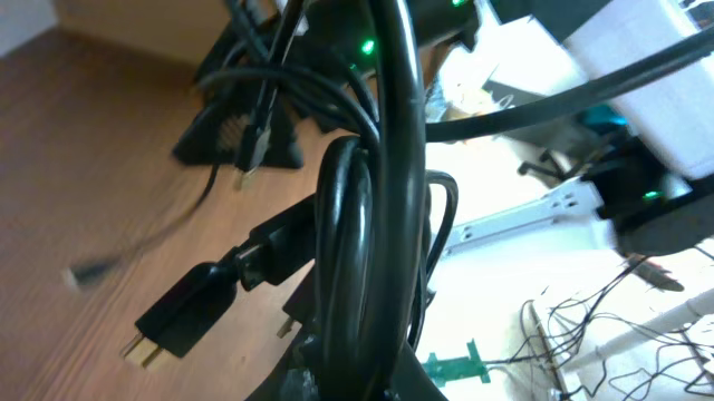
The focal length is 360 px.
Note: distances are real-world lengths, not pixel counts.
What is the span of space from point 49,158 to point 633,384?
6.235ft

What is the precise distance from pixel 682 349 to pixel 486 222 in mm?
1691

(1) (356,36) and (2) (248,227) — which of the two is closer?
(1) (356,36)

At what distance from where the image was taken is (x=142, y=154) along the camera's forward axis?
24.98 inches

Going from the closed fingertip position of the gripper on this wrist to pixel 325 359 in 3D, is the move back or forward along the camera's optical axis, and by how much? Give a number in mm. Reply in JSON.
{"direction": "back", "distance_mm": 27}

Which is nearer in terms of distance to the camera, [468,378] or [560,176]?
[468,378]

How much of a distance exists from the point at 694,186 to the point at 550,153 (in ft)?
9.244

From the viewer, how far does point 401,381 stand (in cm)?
6.0

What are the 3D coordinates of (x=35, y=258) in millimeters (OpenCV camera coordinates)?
(-422, 76, 469)

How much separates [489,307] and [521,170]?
126.1 cm

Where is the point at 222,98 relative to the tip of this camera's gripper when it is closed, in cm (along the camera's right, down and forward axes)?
(-7.4, -9.1, 10.4)

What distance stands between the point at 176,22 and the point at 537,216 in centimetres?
84.1

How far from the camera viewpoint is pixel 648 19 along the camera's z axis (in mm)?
215

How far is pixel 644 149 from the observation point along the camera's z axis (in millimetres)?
317

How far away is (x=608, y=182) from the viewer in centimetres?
33.4

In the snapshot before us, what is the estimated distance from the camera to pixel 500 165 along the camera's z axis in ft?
8.303

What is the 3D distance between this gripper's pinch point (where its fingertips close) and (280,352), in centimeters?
43.1

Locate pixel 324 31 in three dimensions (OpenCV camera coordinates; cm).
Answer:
(-2.0, -10.3, 21.8)

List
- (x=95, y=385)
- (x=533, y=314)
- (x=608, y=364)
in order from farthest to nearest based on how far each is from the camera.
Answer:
(x=533, y=314) > (x=608, y=364) > (x=95, y=385)

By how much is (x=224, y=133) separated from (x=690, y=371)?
1967 millimetres

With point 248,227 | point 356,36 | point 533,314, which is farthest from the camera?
point 533,314

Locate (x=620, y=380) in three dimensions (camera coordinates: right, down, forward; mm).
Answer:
(1020, 696, 1389)

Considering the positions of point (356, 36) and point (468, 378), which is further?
point (468, 378)

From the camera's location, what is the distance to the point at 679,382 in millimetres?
1381

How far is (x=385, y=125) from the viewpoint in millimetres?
69

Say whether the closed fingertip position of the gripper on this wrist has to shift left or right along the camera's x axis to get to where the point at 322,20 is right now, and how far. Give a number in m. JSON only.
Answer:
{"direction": "left", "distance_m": 0.020}

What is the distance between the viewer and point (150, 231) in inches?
21.32
